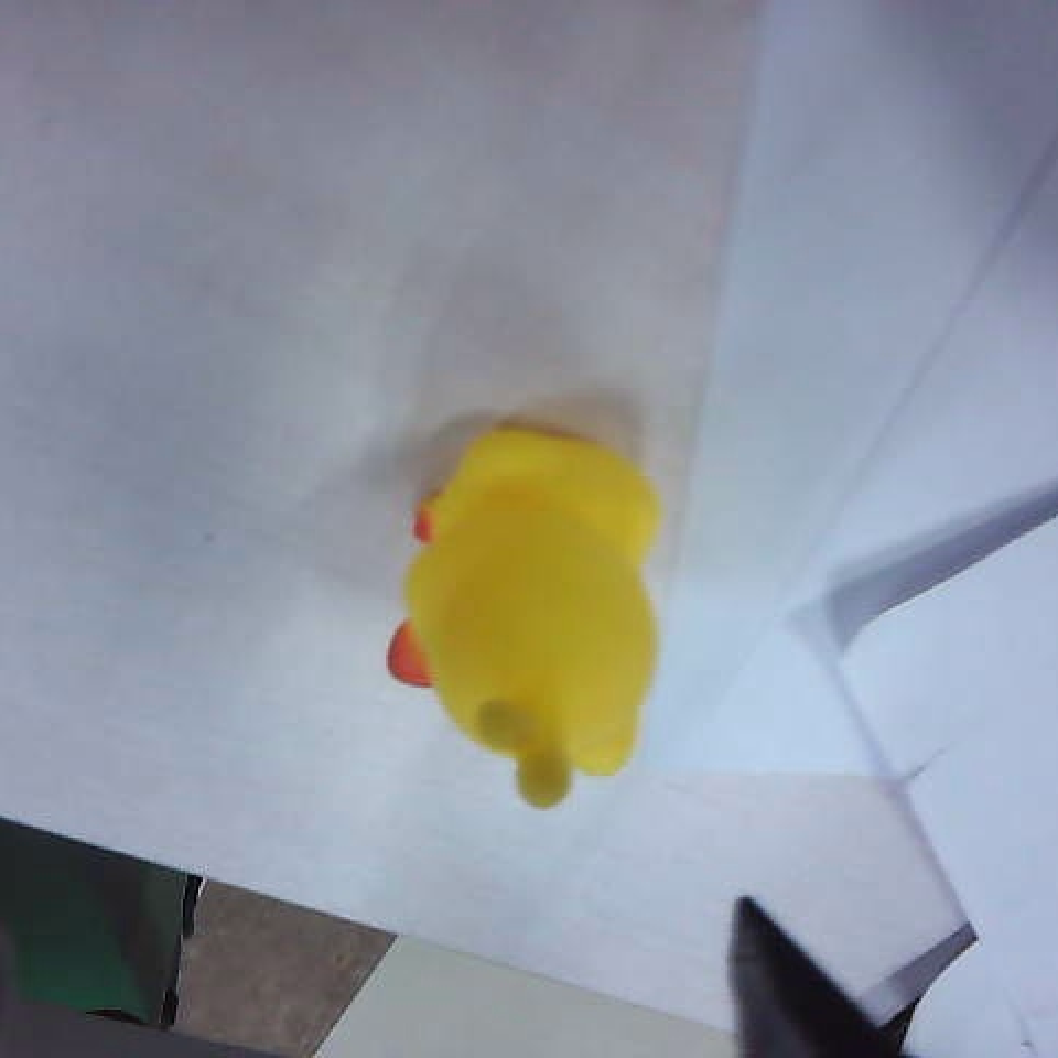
Teleop here, how wide is the yellow duck doll so I can set the jaws? No need to be exact. Write numbers in words.
Four centimetres.
At what distance from the camera does the yellow duck doll appear? No need to be exact. Write numbers in words.
Thirteen centimetres.
